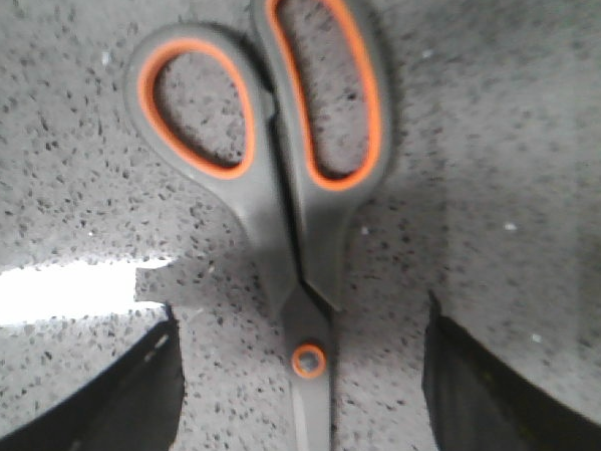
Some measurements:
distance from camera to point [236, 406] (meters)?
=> 0.164 m
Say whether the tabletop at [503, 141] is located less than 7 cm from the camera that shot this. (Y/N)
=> N
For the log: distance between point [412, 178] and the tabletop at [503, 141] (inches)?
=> 1.3 in
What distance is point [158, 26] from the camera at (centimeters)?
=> 15.2 cm
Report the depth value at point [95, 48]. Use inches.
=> 5.9 in
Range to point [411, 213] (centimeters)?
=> 16.2 cm
